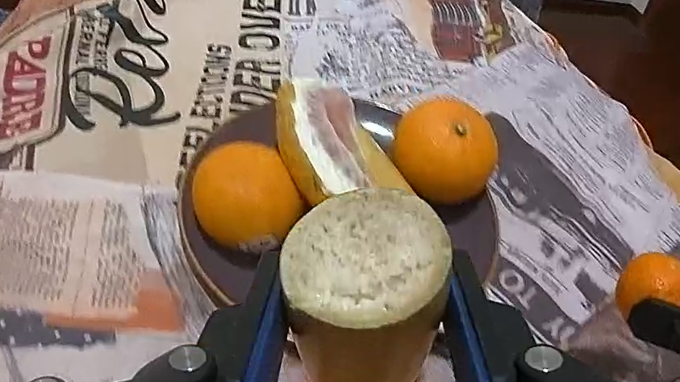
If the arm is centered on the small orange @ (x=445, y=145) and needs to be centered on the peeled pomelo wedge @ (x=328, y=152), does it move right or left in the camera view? left
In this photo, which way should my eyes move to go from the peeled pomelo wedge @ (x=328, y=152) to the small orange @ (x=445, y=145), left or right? right
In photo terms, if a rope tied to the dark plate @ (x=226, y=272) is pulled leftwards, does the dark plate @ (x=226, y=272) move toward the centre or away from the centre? away from the centre
